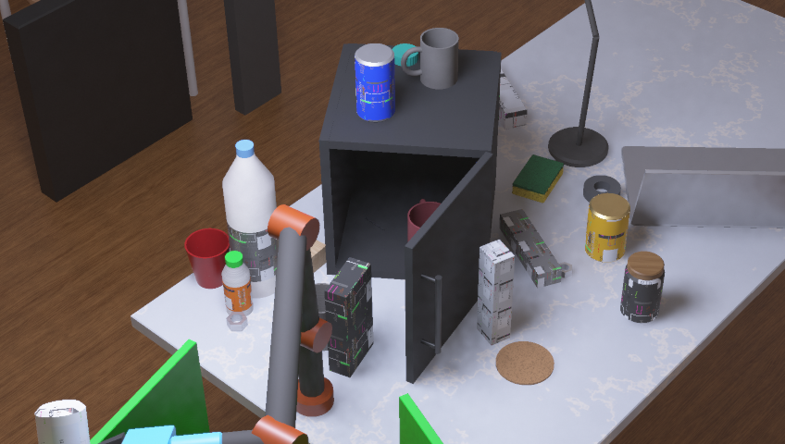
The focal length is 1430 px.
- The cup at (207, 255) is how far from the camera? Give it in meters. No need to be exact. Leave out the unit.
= 2.6
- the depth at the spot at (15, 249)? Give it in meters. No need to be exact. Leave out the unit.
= 3.6
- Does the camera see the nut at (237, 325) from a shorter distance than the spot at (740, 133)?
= Yes
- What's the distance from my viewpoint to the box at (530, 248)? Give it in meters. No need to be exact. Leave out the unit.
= 2.6
